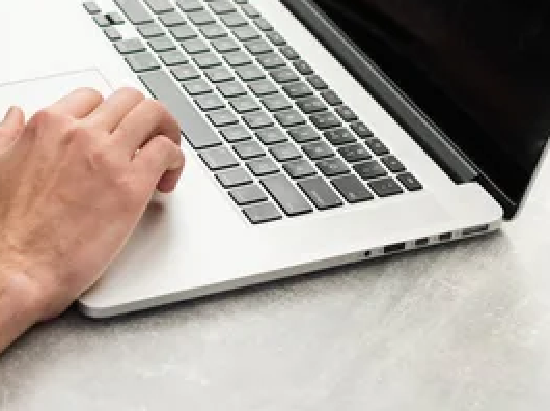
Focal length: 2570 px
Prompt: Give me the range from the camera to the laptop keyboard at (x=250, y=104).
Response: The camera is separated from the laptop keyboard at (x=250, y=104) by 4.9 feet.

